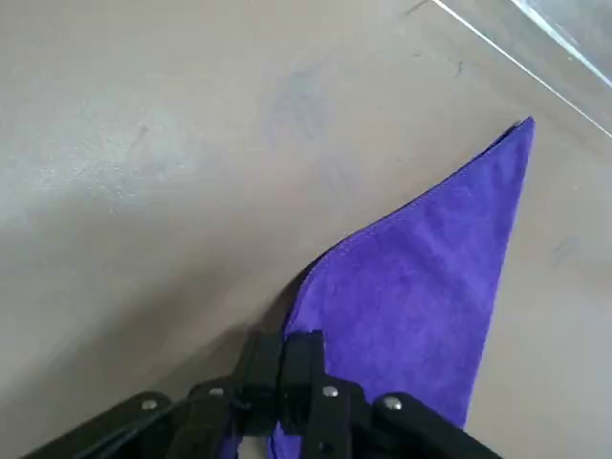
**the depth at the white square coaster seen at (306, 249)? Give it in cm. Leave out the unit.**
No white square coaster visible

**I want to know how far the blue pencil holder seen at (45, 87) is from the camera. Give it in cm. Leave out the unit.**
Blue pencil holder not visible

